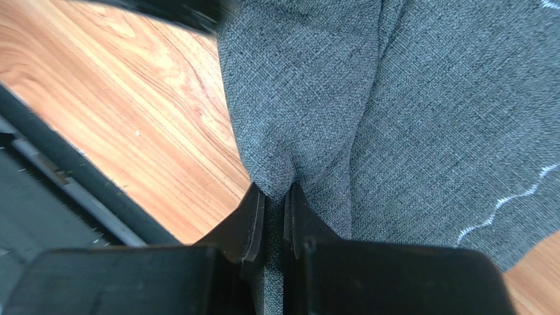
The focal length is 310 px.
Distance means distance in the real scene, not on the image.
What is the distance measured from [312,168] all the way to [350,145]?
0.02m

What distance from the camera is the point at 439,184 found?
15.2 cm

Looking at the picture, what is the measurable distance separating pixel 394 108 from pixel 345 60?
36 millimetres

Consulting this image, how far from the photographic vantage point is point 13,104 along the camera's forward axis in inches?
7.74

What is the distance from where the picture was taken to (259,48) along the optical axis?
12.3 cm

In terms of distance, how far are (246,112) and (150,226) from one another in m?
0.13

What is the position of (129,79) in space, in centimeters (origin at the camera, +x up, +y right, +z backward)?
(4.4, -8.4, -16.8)

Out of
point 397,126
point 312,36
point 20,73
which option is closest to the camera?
point 312,36

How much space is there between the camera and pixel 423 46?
137mm

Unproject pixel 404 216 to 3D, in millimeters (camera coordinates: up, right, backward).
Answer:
(-31, 64, -159)

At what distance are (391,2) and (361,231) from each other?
11.3 cm

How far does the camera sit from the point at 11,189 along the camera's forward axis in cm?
20.2

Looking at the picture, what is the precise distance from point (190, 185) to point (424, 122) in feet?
0.43

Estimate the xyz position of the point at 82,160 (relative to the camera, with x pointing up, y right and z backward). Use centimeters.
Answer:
(-0.2, -13.8, -20.8)

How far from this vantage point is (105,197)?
214 mm

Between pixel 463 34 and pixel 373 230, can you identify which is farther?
pixel 373 230

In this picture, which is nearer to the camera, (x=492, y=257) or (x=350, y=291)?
(x=350, y=291)

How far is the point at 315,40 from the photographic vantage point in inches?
4.96

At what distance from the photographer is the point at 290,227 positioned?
0.299 feet

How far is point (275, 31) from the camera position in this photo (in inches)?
4.87

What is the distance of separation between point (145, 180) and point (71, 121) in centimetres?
5.8

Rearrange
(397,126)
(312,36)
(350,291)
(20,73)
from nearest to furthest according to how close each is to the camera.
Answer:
(350,291)
(312,36)
(397,126)
(20,73)
